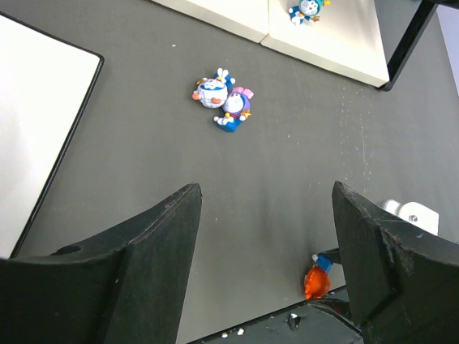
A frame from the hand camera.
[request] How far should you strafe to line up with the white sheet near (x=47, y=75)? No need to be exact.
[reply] 7 in to the left to line up with the white sheet near (x=47, y=75).
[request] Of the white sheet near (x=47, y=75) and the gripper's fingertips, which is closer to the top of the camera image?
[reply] The white sheet near (x=47, y=75) is closer to the top edge than the gripper's fingertips.
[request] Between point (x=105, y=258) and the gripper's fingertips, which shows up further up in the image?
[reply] The gripper's fingertips are further up in the image.
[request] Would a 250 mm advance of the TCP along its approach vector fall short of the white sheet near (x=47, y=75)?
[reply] nope
